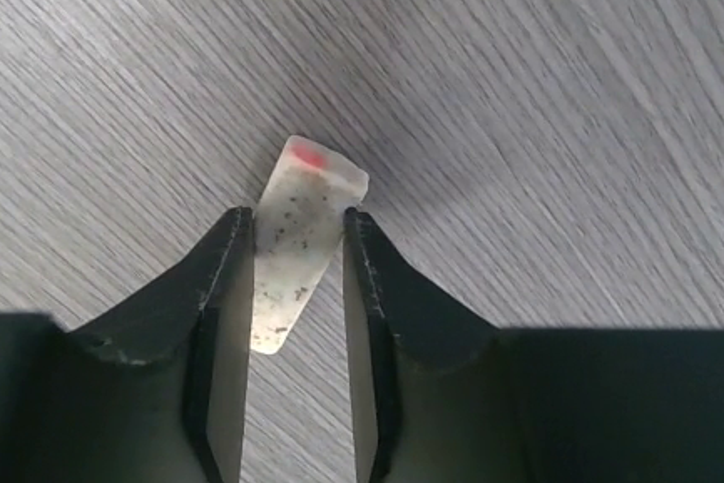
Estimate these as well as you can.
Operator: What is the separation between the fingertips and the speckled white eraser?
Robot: 11 millimetres
